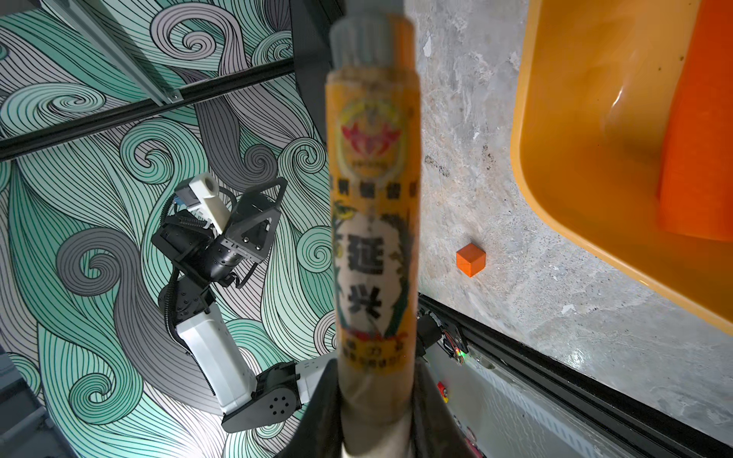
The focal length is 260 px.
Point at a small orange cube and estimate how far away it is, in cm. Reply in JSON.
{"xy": [469, 256], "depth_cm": 36.1}
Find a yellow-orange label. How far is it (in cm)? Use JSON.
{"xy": [380, 201], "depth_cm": 4.9}
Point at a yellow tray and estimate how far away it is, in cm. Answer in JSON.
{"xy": [604, 51], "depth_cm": 14.7}
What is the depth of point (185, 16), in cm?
50.7
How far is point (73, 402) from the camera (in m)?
0.64
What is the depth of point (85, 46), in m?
0.48
